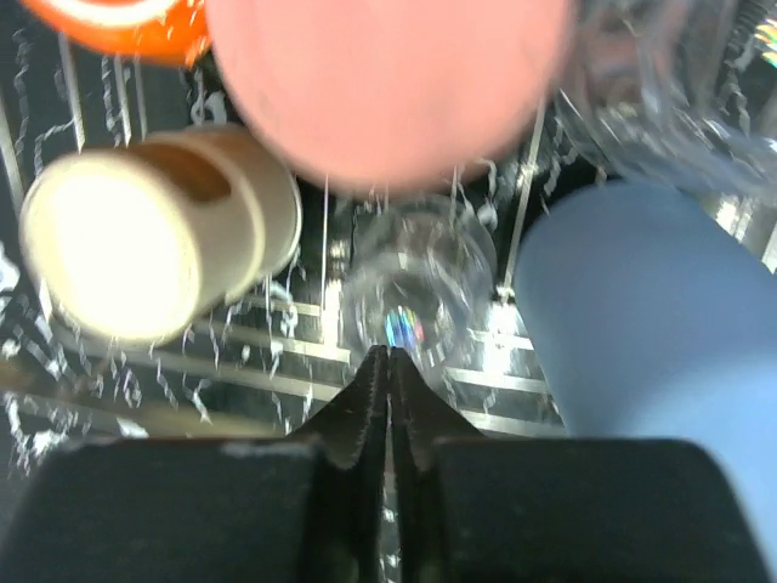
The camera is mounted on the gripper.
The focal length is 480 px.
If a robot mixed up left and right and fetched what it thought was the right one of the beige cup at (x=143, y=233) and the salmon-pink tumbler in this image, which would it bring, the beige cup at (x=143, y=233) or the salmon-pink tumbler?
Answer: the beige cup
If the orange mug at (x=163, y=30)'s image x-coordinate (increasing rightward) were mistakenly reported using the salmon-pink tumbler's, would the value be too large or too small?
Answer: too large
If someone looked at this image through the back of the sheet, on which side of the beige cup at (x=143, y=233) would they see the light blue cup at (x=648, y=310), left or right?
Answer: left
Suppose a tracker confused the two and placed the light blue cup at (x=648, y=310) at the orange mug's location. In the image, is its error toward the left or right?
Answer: left
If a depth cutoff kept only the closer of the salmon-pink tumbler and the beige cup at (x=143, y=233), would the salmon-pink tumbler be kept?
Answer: yes
